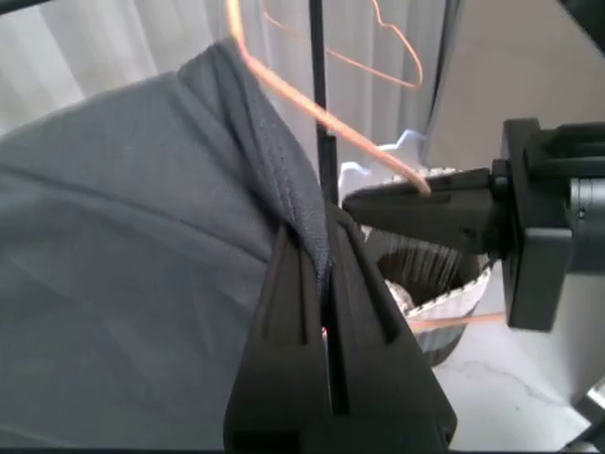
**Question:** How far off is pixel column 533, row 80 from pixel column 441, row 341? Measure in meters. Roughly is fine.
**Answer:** 0.9

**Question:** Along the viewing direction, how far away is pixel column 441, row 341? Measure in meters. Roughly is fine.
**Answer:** 1.1

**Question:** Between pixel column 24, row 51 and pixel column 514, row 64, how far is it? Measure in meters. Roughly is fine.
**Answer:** 1.5

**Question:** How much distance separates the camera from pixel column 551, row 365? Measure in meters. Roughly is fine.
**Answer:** 1.2

